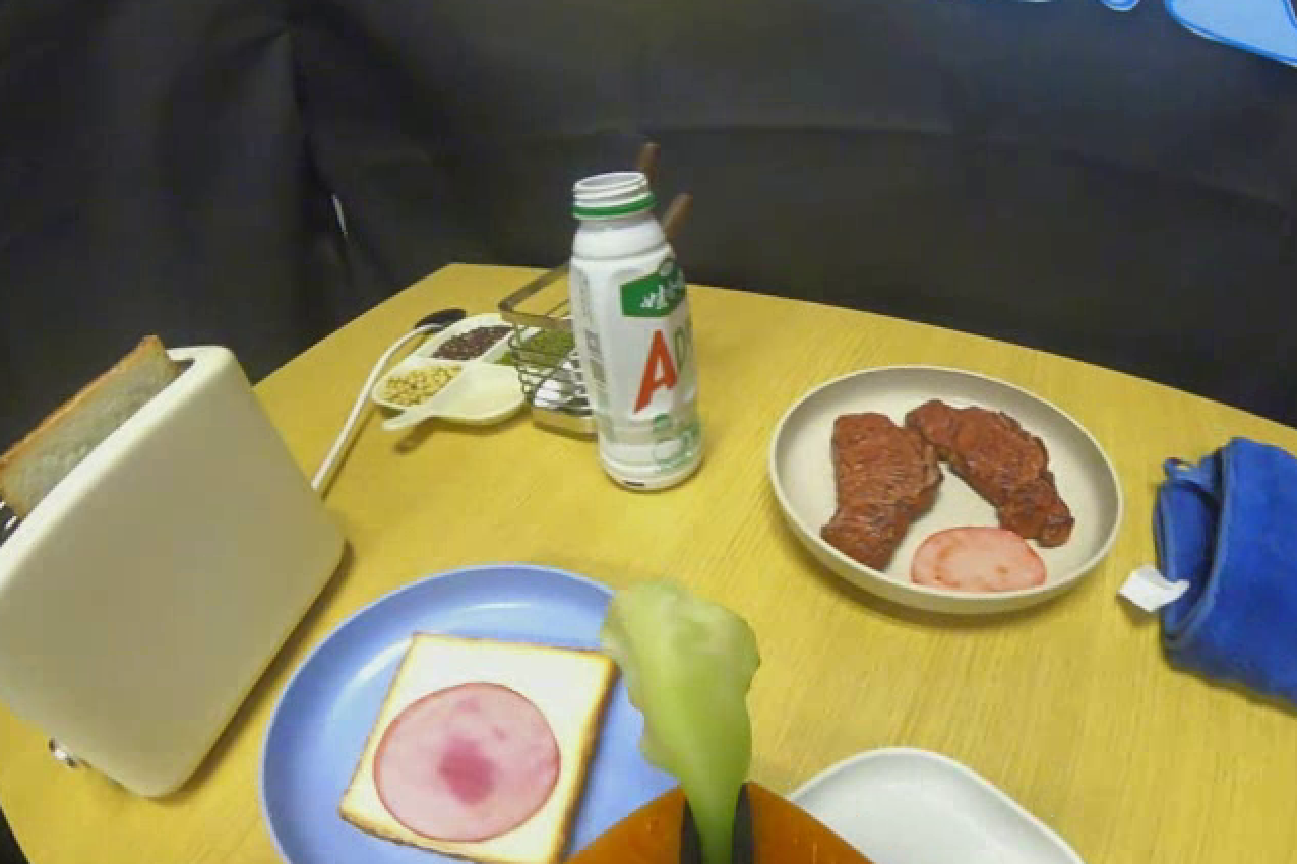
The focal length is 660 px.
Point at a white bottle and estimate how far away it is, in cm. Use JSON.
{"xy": [625, 281], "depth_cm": 29.8}
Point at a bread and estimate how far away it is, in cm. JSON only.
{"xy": [490, 698], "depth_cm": 25.3}
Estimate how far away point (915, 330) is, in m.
0.537
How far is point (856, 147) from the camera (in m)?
0.492
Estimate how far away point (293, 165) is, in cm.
67.9
